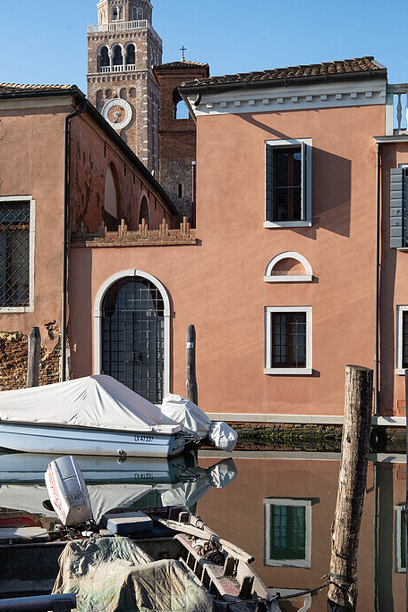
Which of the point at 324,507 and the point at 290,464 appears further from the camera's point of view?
the point at 290,464

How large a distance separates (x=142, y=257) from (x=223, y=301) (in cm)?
194

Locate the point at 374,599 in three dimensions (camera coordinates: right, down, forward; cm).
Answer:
(137, 237, 674)

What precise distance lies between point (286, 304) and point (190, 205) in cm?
1683

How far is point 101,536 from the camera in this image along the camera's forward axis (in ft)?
19.2

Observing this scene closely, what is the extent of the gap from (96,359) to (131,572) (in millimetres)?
12674

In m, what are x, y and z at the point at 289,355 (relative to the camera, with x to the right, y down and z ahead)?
(1.71, 0.99, 17.05)

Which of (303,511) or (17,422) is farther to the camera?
(17,422)

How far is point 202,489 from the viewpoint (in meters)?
11.2

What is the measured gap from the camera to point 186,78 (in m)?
27.9

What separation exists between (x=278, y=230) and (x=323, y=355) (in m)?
2.62

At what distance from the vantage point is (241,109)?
17317 mm

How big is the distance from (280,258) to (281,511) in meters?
7.97

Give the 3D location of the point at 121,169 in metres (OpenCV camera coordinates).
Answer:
(-2.18, -3.58, 22.46)

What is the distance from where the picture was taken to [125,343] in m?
17.8

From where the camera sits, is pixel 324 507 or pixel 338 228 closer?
pixel 324 507

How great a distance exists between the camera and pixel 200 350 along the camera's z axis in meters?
17.4

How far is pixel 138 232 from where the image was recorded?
1771cm

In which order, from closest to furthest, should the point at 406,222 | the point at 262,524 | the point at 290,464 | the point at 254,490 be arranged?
the point at 262,524 < the point at 254,490 < the point at 290,464 < the point at 406,222

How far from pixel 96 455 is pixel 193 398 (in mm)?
2859

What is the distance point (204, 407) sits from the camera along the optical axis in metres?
17.2

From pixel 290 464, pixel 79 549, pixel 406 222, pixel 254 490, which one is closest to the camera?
pixel 79 549

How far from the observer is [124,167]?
75.1 feet
